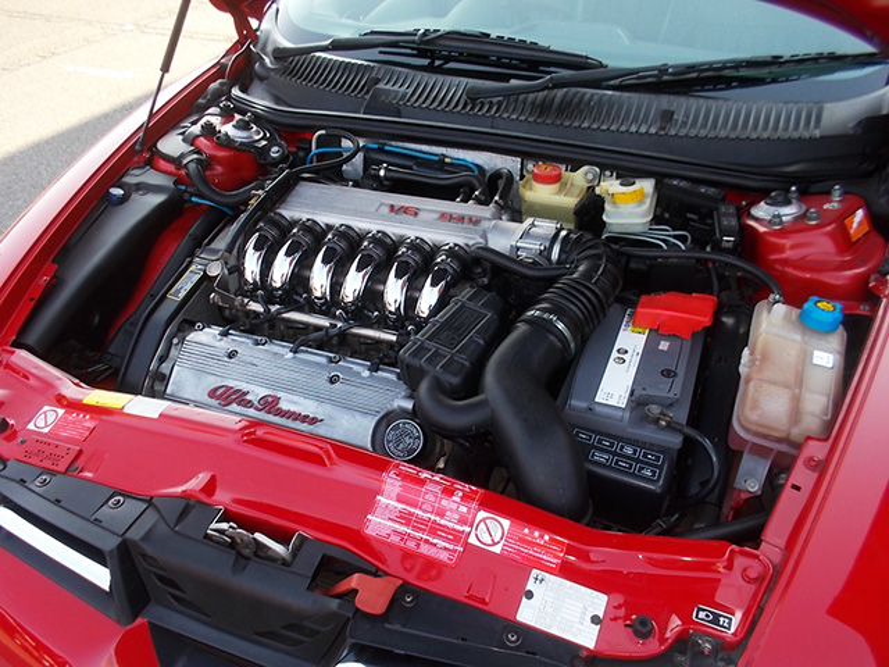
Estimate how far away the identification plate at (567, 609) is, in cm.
79.9
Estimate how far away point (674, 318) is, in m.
1.149
